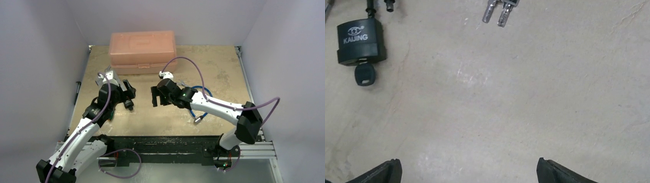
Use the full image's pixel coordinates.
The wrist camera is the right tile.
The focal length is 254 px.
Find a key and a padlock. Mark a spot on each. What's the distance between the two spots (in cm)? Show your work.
Key: at (365, 77), depth ≈ 30.7 cm
Padlock: at (358, 40), depth ≈ 29.9 cm
Offset in the image plane ≈ 4.3 cm
Depth offset = 30.7 − 29.9 = 0.8 cm
Total distance = √(offset in the image plane² + depth offset²) = √(4.3² + 0.8²) = 4.4 cm
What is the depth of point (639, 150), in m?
0.252
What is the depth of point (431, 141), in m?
0.310
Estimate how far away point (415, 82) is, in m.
0.312
